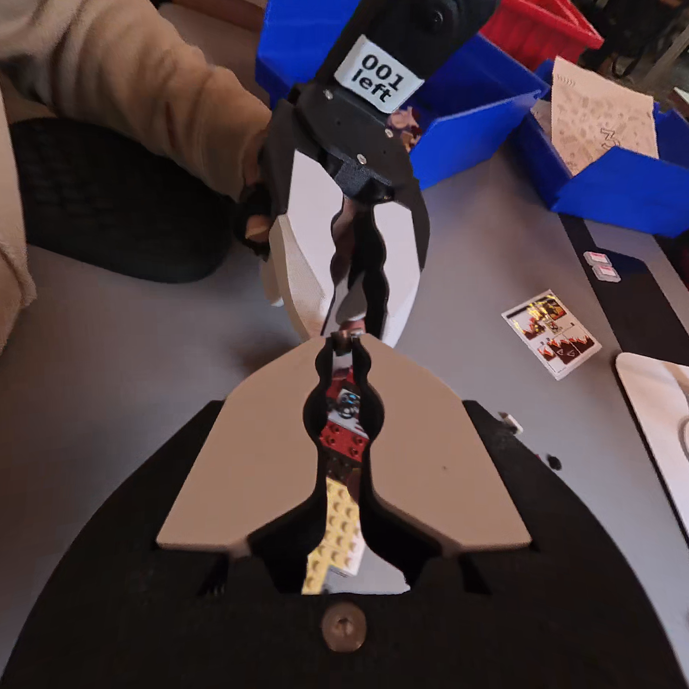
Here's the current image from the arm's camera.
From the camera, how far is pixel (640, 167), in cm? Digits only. 48.0
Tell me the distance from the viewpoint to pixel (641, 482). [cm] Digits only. 31.7
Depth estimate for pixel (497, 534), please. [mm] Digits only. 63
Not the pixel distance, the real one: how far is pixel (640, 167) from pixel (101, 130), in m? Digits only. 0.593
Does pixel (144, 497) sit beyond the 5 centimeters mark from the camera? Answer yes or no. yes
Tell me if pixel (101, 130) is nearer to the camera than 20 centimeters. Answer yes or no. no
